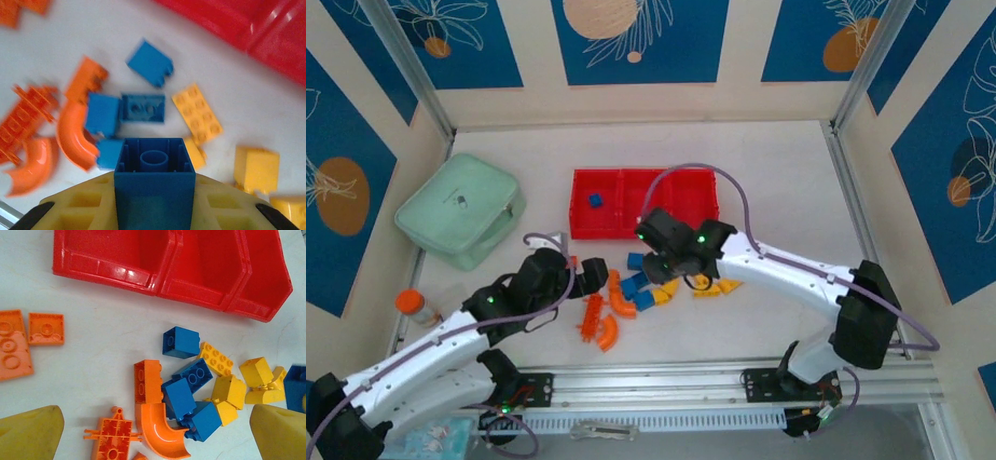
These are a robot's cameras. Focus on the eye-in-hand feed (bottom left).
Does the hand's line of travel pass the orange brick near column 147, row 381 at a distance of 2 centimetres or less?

No

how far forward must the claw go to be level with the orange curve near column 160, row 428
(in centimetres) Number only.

8.3

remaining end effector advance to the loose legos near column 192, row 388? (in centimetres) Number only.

12.9

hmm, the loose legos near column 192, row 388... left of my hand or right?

right

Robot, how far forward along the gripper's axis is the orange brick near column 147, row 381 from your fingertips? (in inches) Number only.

3.9

